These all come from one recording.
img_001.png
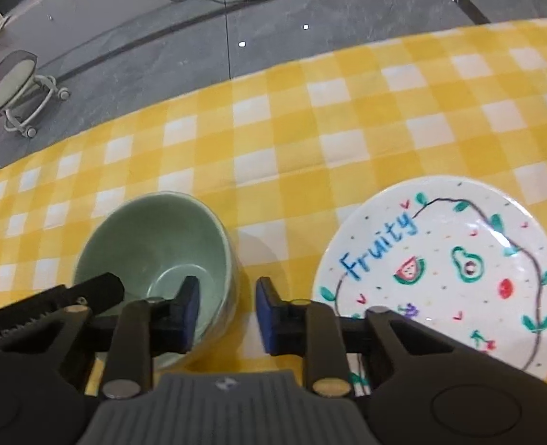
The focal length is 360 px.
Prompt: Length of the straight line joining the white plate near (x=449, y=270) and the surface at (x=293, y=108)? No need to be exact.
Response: about 16 centimeters

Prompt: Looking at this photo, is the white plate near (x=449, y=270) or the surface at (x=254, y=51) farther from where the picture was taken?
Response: the surface at (x=254, y=51)

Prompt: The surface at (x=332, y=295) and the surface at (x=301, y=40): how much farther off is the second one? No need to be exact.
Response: about 71 centimeters

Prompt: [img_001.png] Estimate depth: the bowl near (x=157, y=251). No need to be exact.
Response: about 19 centimeters

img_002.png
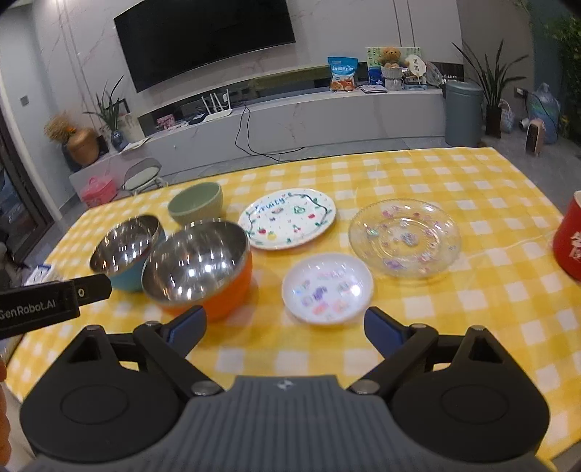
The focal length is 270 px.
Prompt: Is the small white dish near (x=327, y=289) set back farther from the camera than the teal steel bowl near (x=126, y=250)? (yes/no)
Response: no

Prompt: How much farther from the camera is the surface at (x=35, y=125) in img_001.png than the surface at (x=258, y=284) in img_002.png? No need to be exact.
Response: 76 centimeters

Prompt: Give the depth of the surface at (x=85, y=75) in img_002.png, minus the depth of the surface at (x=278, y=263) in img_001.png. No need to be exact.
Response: 125 centimeters

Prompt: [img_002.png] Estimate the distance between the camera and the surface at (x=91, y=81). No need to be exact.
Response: about 150 centimeters

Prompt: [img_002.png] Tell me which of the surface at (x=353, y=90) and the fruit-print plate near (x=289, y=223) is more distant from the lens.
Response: the surface at (x=353, y=90)

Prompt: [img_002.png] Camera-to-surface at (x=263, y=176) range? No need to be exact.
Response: about 54 centimeters

